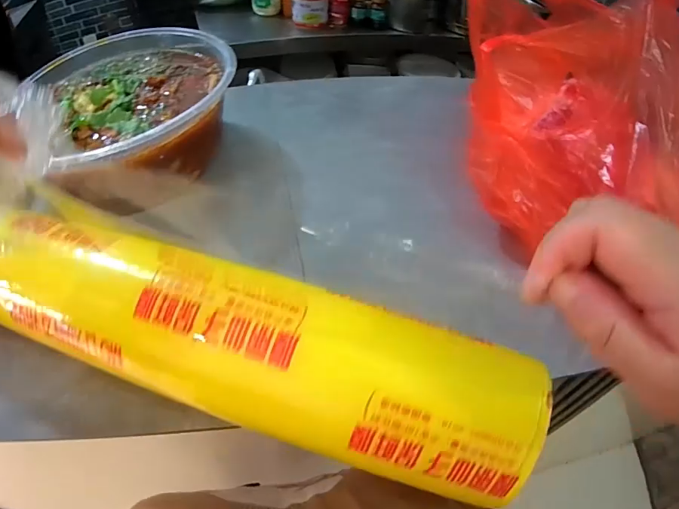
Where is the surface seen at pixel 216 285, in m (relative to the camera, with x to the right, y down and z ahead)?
(-0.063, 0.016, 0.231)

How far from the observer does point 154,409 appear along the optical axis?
0.905 ft

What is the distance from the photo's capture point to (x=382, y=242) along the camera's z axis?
37.8 centimetres

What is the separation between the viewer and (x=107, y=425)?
26.7cm

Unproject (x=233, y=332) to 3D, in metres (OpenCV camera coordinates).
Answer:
(-0.052, 0.039, 0.222)

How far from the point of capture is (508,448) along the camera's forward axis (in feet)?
0.655

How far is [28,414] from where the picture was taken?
0.860 feet

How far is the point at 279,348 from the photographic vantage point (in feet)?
0.716

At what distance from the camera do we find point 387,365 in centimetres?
21.4

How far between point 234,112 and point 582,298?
16.66 inches

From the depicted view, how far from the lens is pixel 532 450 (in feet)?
0.651

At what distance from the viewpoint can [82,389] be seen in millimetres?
278

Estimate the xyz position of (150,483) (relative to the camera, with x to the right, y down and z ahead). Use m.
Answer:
(-0.672, 0.835, 1.435)
